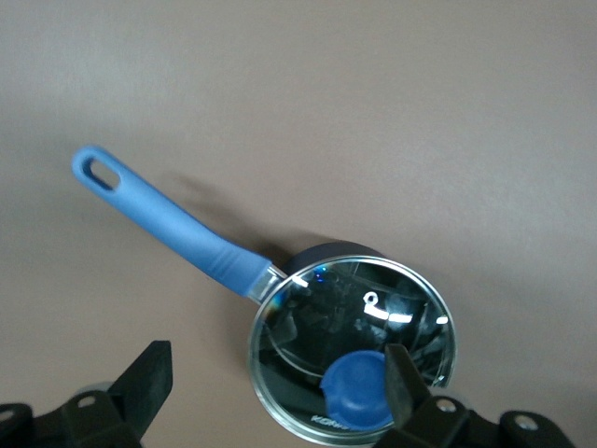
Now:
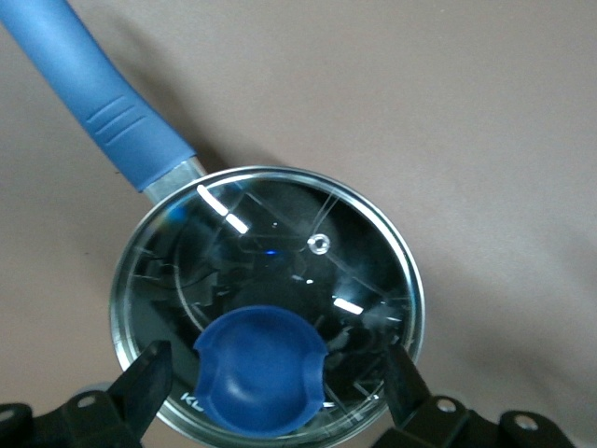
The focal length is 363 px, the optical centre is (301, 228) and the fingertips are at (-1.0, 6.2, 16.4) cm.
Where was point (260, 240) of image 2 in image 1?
[333, 308]
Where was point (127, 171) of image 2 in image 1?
[234, 288]
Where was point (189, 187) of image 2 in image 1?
[279, 288]
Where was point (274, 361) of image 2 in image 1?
[369, 382]
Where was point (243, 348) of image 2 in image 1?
[349, 379]
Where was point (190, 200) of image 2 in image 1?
[281, 295]
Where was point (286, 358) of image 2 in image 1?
[375, 378]
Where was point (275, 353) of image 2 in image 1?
[368, 377]
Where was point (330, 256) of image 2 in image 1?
[380, 303]
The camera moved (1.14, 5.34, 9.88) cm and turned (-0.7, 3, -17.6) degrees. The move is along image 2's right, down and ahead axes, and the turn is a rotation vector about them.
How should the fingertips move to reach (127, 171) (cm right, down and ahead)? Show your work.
Same point in image 1: (234, 288)
Lens distortion: small
With the camera's turn undone = (234, 288) rotated by (0.7, -3, 17.6) degrees = (200, 258)
Parallax in y = 258 − 171 = 87 px
Pixels from centre = 258 − 228 = 30 px
Depth = (focal length × move down − pixels from centre × move ahead) ÷ parallax = (363 × 5.34 − 30 × 9.88) ÷ 87 = (1938.42 − 296.4) ÷ 87 = 1642.02 ÷ 87 = 18.9 cm
Right of the camera = (x − centre x) × depth ÷ focal length = (127 − 301) × 18.9 ÷ 363 = -9.1 cm
Down from the camera = (y − centre y) × depth ÷ focal length = (171 − 228) × 18.9 ÷ 363 = -3.0 cm
Offset = (right, down, depth) − fingertips = (-9.1, -3.0, 18.9) − (-1.0, 6.2, 16.4) = (-8.1, -9.2, 2.5) cm
Between the fingers? no
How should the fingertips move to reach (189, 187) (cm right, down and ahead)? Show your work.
Same point in image 1: (279, 288)
Lens distortion: small
With the camera's turn undone = (279, 288) rotated by (0.7, -3, 17.6) degrees = (244, 271)
Parallax in y = 271 − 187 = 84 px
Pixels from centre = 271 − 228 = 43 px
Depth = (focal length × move down − pixels from centre × move ahead) ÷ parallax = (363 × 5.34 − 43 × 9.88) ÷ 84 = (1938.42 − 424.84) ÷ 84 = 1513.58 ÷ 84 = 18.0 cm
Right of the camera = (x − centre x) × depth ÷ focal length = (189 − 301) × 18.0 ÷ 363 = -5.6 cm
Down from the camera = (y − centre y) × depth ÷ focal length = (187 − 228) × 18.0 ÷ 363 = -2.0 cm
Offset = (right, down, depth) − fingertips = (-5.6, -2.0, 18.0) − (-1.0, 6.2, 16.4) = (-4.6, -8.2, 1.6) cm
Between the fingers? no
